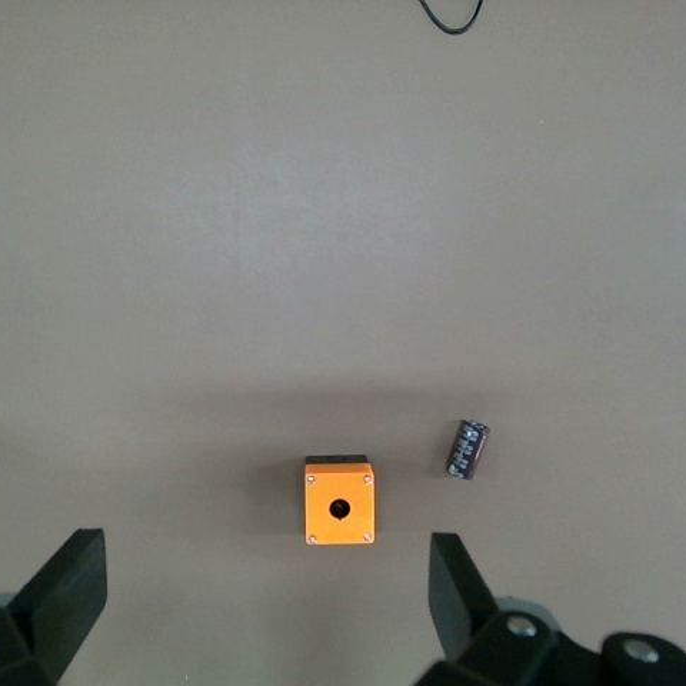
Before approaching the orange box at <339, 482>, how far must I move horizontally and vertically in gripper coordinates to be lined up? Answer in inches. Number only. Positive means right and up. [1.8, -5.2]
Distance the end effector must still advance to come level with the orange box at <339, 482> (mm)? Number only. 403
